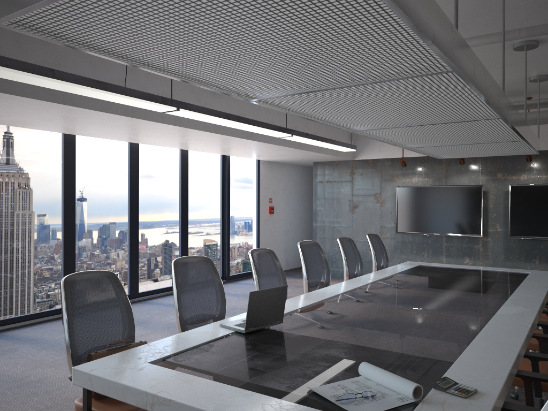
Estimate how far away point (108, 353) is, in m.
2.81
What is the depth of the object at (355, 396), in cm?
205.0
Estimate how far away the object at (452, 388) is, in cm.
217.8
